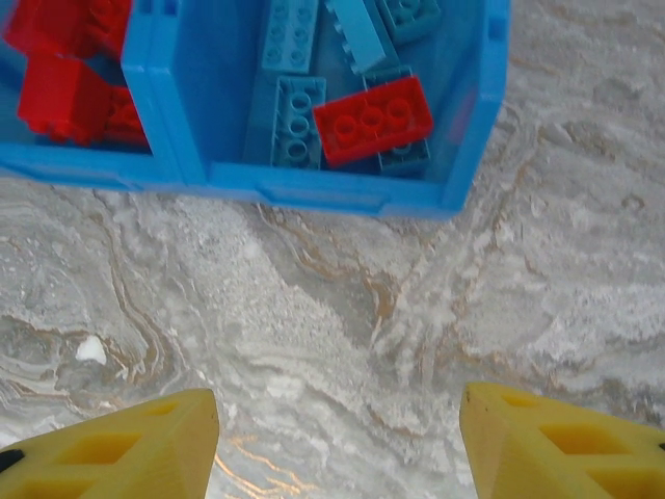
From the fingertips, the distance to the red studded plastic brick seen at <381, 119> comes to 182 mm.
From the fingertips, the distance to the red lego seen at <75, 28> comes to 283 mm.
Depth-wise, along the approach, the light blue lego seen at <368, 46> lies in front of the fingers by 211 mm.
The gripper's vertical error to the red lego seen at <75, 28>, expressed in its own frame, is 90 mm up.
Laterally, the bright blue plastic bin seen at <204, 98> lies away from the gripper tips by 68 mm to the left.
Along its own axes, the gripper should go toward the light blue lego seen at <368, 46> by 21 mm to the right and 79 mm up.
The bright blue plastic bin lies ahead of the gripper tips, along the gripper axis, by 155 mm.
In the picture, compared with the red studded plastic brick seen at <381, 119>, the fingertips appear lower.
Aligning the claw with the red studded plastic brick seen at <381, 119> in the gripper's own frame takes 27 mm to the right and 40 mm up.
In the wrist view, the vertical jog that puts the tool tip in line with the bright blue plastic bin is 54 mm up.
